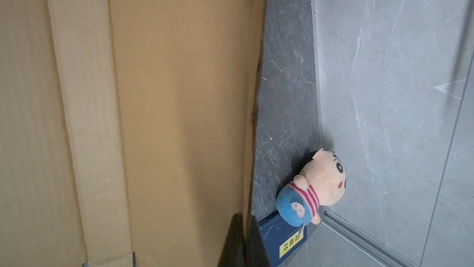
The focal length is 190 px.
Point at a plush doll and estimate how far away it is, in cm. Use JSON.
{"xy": [317, 187], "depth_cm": 38.0}
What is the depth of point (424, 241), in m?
0.421
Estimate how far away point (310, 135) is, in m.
0.448
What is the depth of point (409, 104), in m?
0.338
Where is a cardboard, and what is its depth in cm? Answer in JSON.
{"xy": [111, 146], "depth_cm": 18.9}
